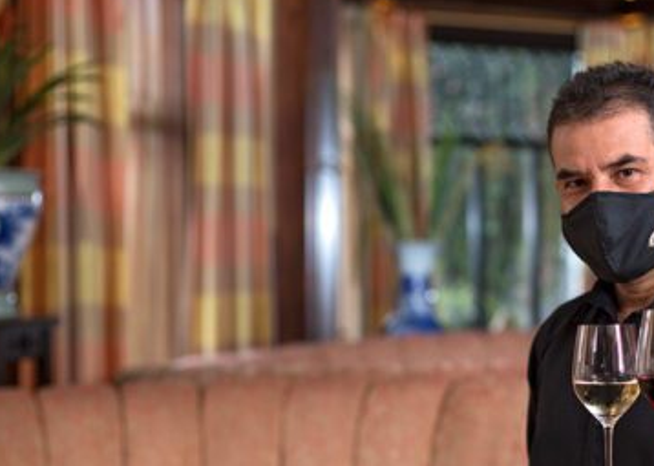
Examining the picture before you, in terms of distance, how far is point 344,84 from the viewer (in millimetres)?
10298

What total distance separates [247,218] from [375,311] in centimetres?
288

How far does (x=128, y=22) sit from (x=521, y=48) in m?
5.66

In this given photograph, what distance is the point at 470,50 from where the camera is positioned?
12.0 meters

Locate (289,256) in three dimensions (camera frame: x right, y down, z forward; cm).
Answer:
(-19, 12, 832)

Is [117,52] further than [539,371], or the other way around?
[117,52]

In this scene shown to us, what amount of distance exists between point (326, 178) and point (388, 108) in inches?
95.9

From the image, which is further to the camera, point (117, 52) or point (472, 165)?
point (472, 165)

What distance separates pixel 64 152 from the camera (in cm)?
587

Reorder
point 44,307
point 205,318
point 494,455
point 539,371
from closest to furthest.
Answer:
point 539,371, point 494,455, point 44,307, point 205,318

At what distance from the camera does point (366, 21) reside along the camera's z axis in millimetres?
10775

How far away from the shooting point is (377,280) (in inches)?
413

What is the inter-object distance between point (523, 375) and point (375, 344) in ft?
8.79

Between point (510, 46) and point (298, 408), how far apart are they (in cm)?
823

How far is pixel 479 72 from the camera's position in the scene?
39.5 feet

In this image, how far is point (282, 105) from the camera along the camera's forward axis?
27.4ft

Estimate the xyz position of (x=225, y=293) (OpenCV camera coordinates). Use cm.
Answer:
(-46, 28, 753)

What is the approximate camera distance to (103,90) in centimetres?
618

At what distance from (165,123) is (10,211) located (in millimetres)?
2832

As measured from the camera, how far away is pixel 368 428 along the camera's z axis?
4.10 metres

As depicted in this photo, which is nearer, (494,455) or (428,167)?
(494,455)

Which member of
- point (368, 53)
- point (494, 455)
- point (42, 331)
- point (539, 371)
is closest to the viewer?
point (539, 371)

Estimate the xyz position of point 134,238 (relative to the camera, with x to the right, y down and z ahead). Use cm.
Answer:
(-81, 2, 691)
